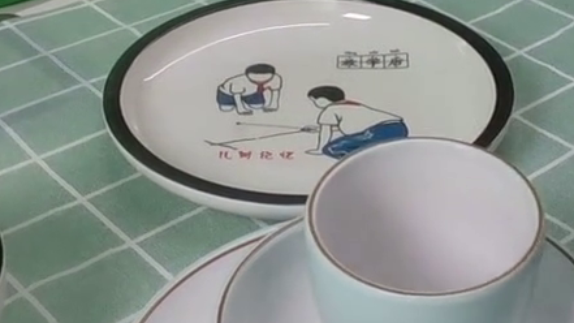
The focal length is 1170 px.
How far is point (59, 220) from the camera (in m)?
0.498
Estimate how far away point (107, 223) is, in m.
0.497
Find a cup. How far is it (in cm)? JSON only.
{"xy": [426, 212], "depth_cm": 38.7}
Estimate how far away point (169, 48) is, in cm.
59.1
